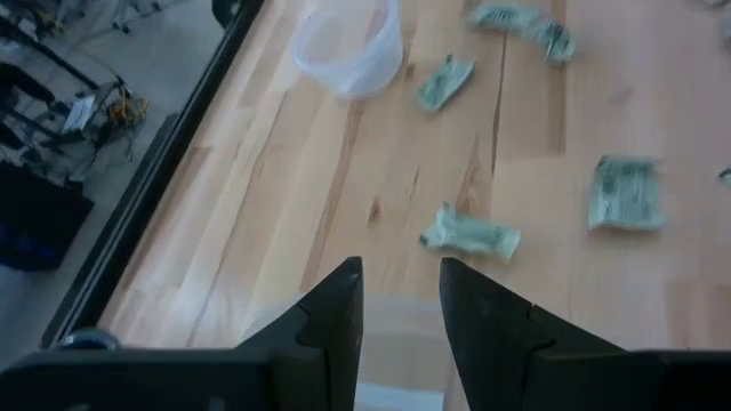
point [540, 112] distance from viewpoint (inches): 10
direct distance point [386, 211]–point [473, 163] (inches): 3
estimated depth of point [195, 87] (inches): 18
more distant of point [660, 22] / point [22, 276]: point [22, 276]
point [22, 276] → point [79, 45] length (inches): 100
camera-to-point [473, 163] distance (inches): 10
